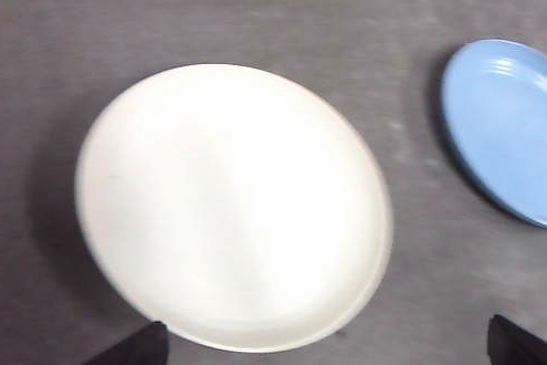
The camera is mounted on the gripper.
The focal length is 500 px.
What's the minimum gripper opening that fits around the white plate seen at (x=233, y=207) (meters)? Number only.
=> 0.208
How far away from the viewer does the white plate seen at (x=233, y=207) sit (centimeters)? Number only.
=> 34.9
